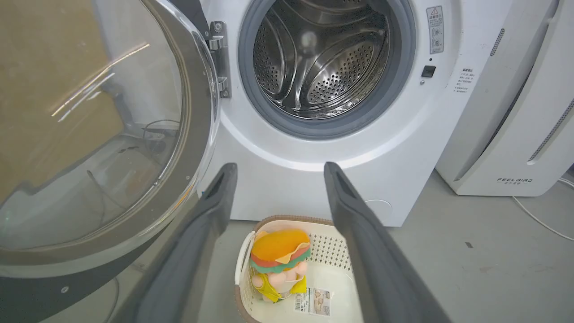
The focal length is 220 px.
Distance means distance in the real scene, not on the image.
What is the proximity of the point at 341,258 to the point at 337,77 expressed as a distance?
1.815 ft

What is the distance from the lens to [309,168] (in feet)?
1.835

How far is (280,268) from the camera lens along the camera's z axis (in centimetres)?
44.5

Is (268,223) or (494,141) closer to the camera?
(268,223)

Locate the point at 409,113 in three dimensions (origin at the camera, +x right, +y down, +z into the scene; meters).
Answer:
(0.277, -0.095, 0.482)

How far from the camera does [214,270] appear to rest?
0.577m

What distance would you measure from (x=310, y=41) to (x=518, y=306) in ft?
3.096

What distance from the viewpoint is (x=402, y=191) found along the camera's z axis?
1.926 feet

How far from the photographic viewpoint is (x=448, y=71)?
0.421 metres

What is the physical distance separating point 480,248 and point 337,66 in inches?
28.97

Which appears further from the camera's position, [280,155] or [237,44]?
[280,155]

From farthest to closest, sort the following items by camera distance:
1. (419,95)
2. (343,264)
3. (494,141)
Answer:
1. (494,141)
2. (343,264)
3. (419,95)

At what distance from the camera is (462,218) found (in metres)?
0.752

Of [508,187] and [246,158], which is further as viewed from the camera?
[508,187]

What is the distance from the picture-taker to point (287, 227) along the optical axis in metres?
0.534

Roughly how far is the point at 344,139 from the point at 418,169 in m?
0.208

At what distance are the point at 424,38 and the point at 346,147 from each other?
0.266 meters

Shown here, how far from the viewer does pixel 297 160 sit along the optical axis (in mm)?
558

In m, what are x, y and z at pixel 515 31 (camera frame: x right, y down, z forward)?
(0.668, -0.362, 0.583)

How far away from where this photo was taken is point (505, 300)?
519 mm

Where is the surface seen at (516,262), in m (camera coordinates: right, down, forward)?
(0.692, 0.318, 0.606)

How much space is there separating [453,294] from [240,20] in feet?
2.639

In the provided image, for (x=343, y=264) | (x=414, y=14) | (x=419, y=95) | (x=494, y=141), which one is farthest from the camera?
(x=494, y=141)
